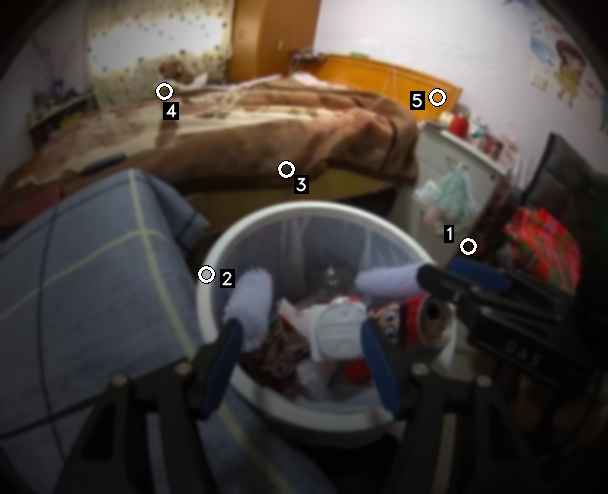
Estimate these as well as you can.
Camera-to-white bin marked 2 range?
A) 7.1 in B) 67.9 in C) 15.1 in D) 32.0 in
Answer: A) 7.1 in
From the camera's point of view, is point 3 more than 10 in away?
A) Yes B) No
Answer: A) Yes
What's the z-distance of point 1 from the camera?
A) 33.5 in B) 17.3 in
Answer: A) 33.5 in
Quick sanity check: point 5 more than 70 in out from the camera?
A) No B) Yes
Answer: A) No
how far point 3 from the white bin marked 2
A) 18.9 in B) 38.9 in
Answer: A) 18.9 in
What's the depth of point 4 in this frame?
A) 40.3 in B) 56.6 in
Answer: B) 56.6 in
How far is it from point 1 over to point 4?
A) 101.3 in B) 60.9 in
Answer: A) 101.3 in
